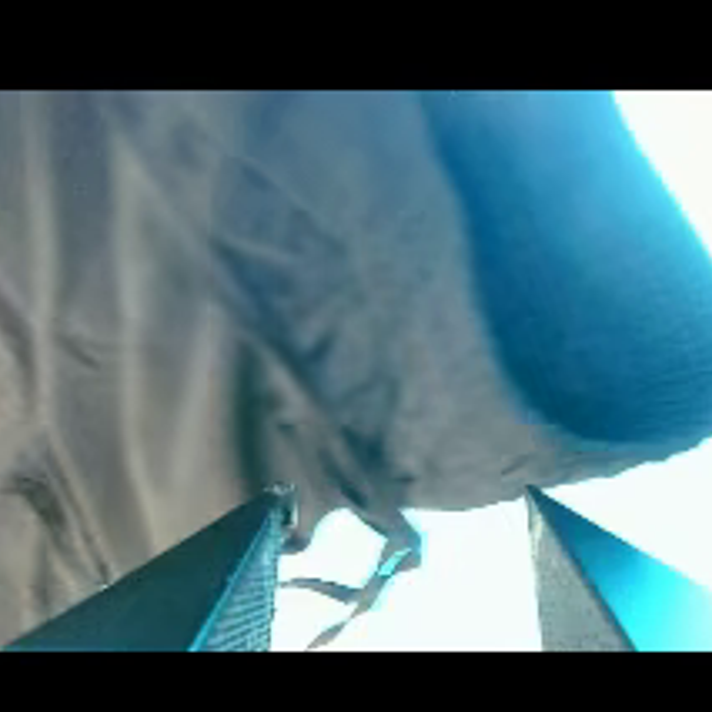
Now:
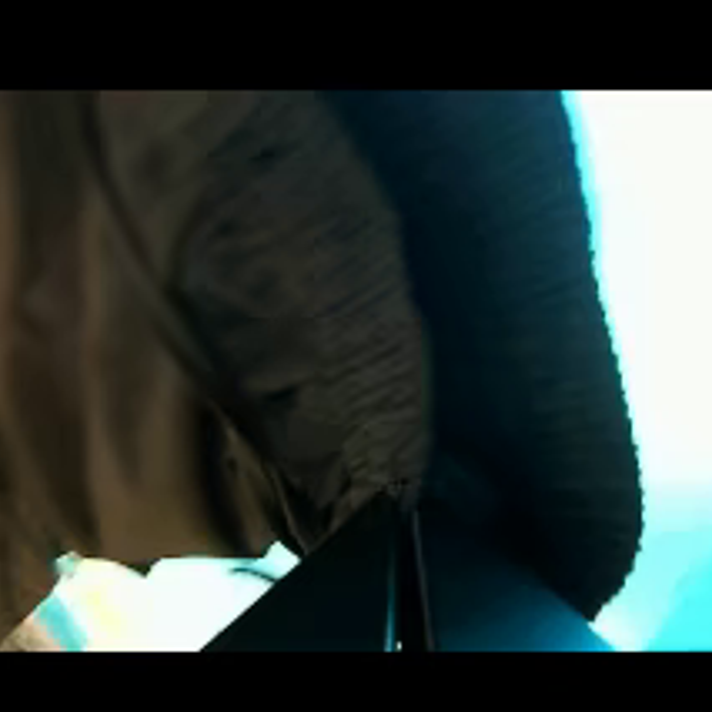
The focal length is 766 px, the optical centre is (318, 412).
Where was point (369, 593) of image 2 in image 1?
on the gripper
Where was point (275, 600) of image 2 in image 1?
on the gripper
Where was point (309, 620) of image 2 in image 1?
on the gripper
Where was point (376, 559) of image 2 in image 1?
on the gripper
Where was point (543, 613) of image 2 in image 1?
on the gripper
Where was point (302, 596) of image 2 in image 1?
on the gripper
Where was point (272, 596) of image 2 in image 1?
on the gripper
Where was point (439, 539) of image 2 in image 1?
on the gripper
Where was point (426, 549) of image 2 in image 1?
on the gripper
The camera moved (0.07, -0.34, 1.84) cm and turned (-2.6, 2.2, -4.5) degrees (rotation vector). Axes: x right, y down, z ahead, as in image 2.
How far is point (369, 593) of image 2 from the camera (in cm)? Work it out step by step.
Same point in image 1: it moves with the camera, so can't triangulate
Depth by eye ≈ 11.4 cm
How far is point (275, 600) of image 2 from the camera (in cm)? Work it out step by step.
Same point in image 1: it moves with the camera, so can't triangulate
Depth by eye ≈ 11.1 cm
